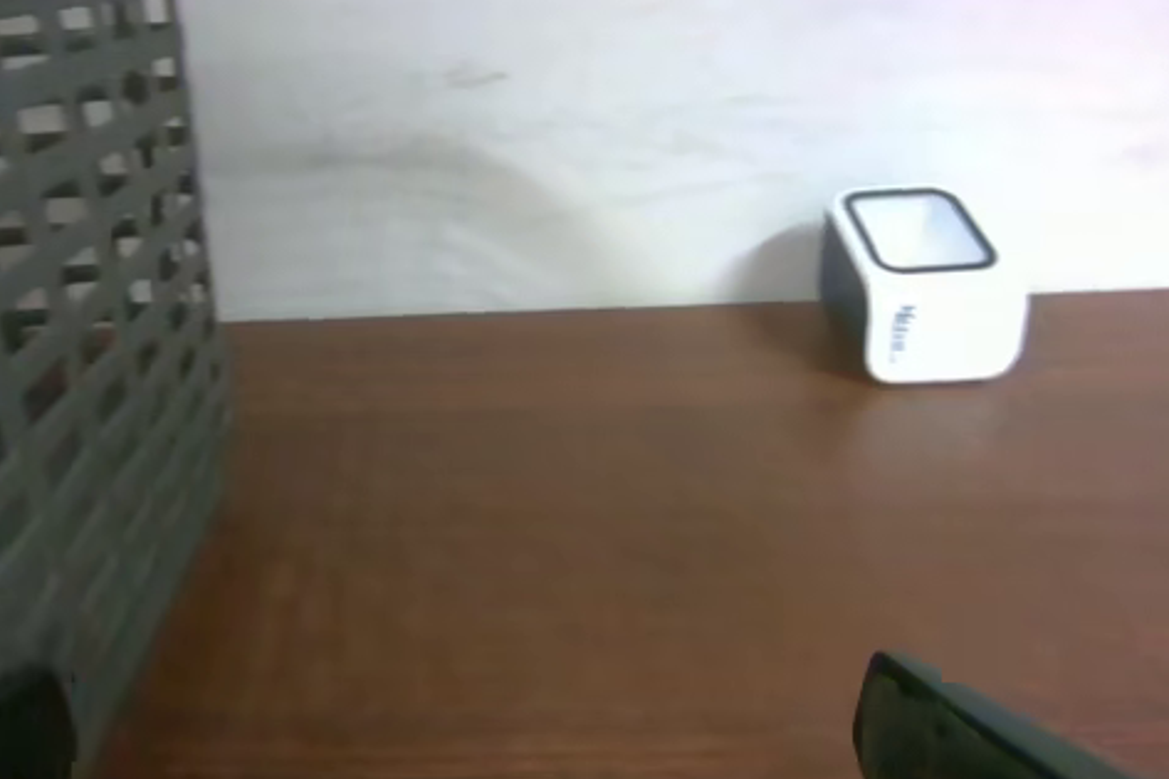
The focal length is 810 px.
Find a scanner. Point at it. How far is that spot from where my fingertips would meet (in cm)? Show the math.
Where the fingertips would meet: pixel (463, 700), depth ≈ 9.5 cm
Scanner: pixel (925, 285), depth ≈ 46.5 cm
Ahead = object depth − fingertip depth = 46.5 − 9.5 = 37.0 cm
Right of the fingertips ≈ 26.6 cm
Down from the fingertips ≈ -11.0 cm
Straight-line distance = √(ahead² + right² + down²) = √(37.0² + 26.6² + (-11.0)²) = 46.9 cm
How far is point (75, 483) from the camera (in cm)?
25.5
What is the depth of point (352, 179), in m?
0.600
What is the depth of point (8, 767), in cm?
8.2
